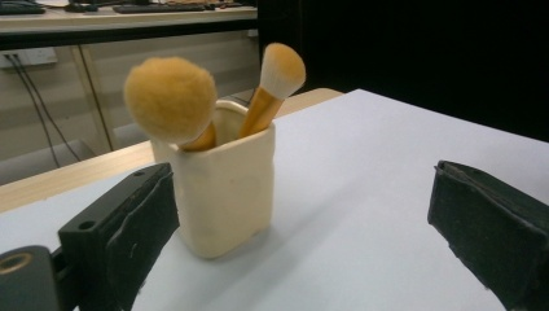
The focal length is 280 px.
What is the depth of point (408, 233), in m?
0.273
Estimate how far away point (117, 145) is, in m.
1.397
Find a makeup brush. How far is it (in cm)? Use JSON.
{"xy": [282, 68], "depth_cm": 18.6}
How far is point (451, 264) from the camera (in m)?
0.243
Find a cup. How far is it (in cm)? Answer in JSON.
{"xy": [223, 175], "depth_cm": 19.7}
